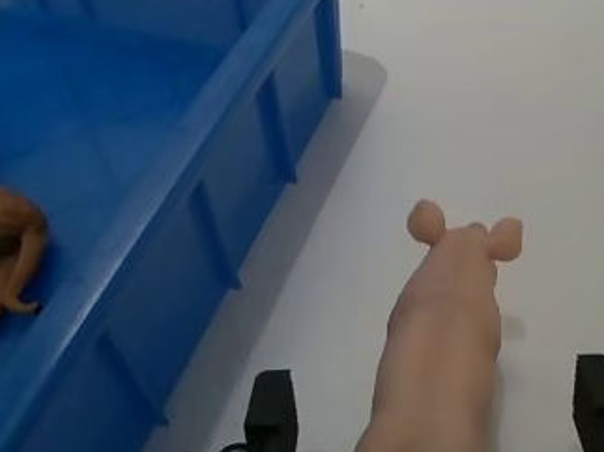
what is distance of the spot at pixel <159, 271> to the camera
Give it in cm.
From the viewpoint of this photo, the spot at pixel <159, 271> is 19.0 cm away.
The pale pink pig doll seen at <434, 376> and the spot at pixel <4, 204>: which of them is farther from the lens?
Of the pale pink pig doll seen at <434, 376> and the spot at pixel <4, 204>, the one farther from the camera is the spot at pixel <4, 204>.
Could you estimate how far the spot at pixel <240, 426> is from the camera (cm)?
The spot at pixel <240, 426> has a depth from the camera of 21.2 cm.
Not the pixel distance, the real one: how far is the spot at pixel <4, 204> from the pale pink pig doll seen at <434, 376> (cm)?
The direct distance between the spot at pixel <4, 204> and the pale pink pig doll seen at <434, 376> works out to 15.1 cm.
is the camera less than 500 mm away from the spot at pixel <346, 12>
Yes.
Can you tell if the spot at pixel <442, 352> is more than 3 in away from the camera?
Yes.
